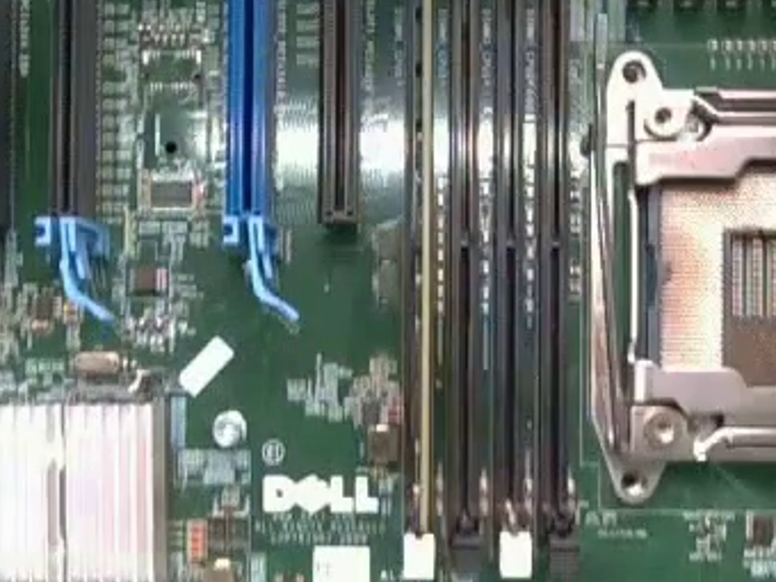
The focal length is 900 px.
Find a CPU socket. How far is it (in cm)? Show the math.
Position in the image: (761, 213)
Edge pixels: (755, 461), (759, 91)
Size in pixels = sqrt((759 - 755)^2 + (461 - 91)^2) = 370 px
Actual size ≈ 8.4 cm
Distance = focal length * actual size / size in pixels = 900 * 8.4 / 370 = 20.4 cm
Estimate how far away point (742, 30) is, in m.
0.206
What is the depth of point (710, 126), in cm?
20.2
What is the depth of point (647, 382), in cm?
20.1
